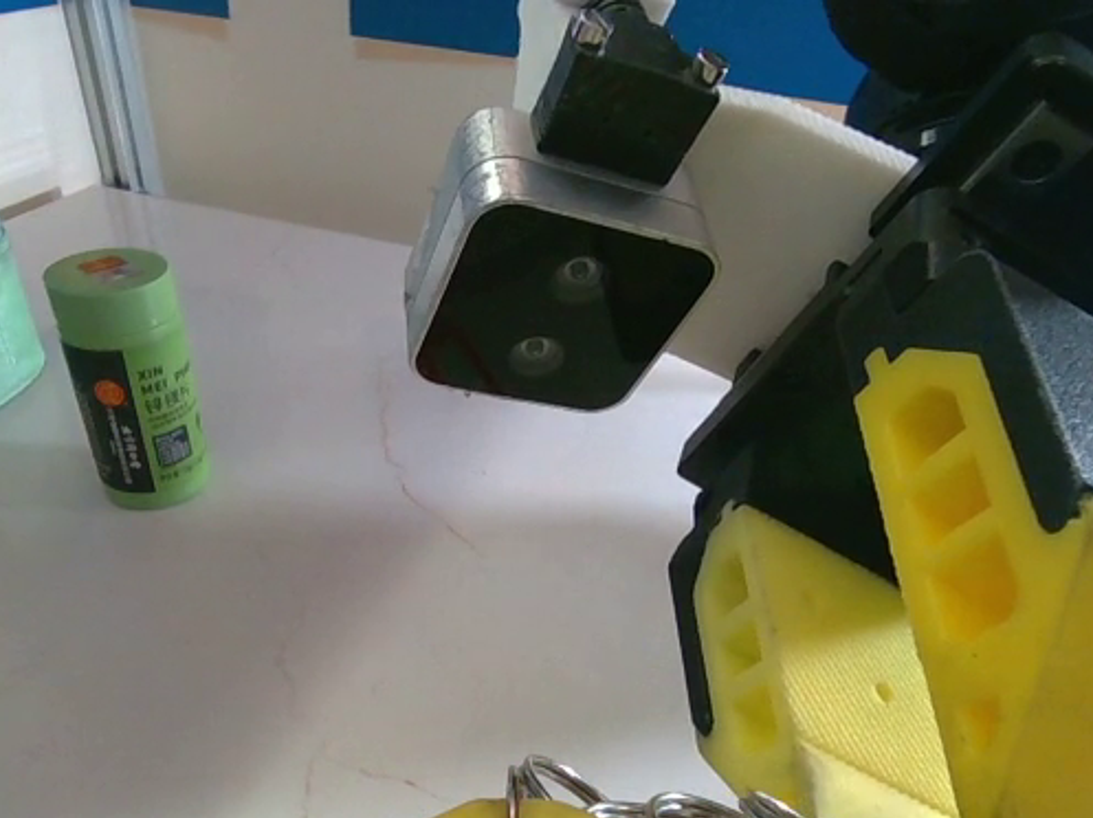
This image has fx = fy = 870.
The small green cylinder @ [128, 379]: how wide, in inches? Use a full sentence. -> The estimated width of the small green cylinder @ [128, 379] is 2 in.
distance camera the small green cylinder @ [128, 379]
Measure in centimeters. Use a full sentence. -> Along the camera's viewing axis, the small green cylinder @ [128, 379] is 36 cm out.
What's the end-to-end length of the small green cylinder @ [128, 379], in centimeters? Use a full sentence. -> Based on the photo, the length of the small green cylinder @ [128, 379] is estimated at 11 cm.
